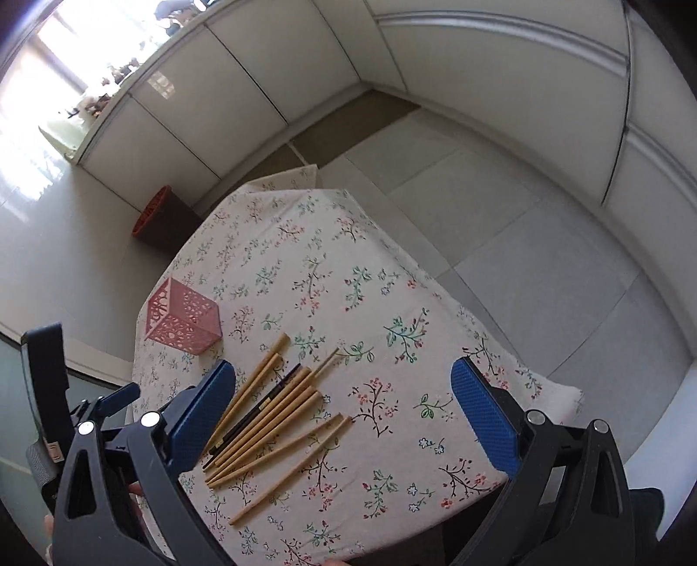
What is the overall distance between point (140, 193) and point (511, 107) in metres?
1.419

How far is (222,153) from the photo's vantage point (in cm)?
100.6

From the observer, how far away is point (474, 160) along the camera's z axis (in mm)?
618

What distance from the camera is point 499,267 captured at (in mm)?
484

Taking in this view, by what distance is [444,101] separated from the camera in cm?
61.8

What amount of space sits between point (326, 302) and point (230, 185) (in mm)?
1117

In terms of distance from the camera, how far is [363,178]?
774 mm

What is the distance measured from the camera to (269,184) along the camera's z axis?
55.0cm

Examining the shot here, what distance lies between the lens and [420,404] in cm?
21.5

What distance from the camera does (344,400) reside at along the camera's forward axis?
0.248m

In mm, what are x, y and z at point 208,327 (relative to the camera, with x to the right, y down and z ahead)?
(-195, 56, 350)

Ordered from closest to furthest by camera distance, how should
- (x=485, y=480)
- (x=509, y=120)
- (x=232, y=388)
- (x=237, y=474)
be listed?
(x=232, y=388) < (x=485, y=480) < (x=237, y=474) < (x=509, y=120)

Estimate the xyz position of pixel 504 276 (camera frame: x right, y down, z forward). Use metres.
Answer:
(0.322, -0.024, 0.471)

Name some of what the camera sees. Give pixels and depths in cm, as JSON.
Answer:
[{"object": "small table", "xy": [377, 304], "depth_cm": 27.7}, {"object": "grey tiled floor", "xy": [544, 244], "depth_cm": 44.8}, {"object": "pink holder", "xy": [183, 320], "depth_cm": 30.8}]

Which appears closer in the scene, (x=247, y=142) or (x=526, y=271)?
(x=526, y=271)

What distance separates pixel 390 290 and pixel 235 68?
109.7cm

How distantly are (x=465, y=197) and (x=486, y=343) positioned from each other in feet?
1.559
